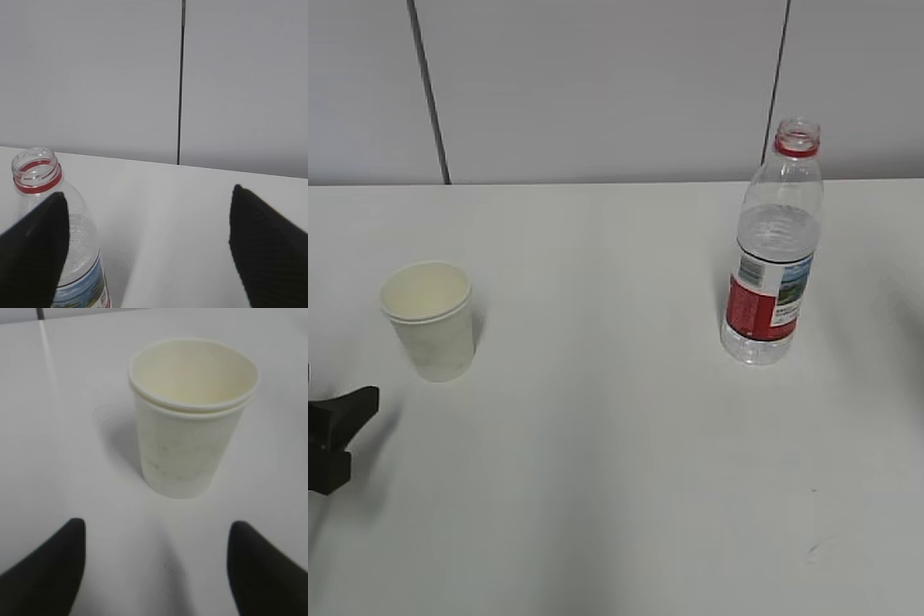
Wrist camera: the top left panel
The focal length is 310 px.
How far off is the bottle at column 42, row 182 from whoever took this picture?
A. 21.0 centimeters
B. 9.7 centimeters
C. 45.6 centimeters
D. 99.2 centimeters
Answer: A.
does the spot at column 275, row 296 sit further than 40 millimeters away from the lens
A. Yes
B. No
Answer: A.
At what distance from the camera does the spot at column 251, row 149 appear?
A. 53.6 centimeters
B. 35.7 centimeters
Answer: A.
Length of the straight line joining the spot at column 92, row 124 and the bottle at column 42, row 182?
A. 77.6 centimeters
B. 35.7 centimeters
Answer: B.
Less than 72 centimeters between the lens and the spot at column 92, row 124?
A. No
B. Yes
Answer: B.
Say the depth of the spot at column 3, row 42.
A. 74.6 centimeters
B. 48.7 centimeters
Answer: B.
